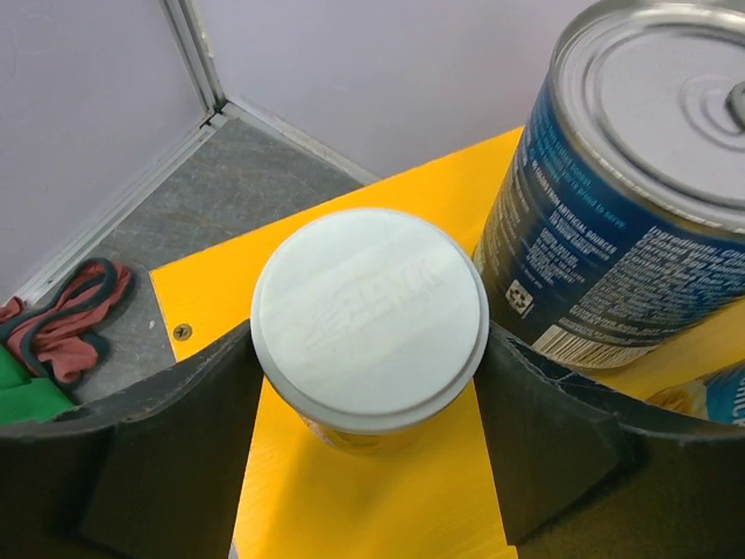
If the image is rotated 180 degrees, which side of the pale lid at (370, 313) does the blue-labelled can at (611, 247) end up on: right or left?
left
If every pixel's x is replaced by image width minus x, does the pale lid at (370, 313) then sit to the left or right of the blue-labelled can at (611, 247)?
right
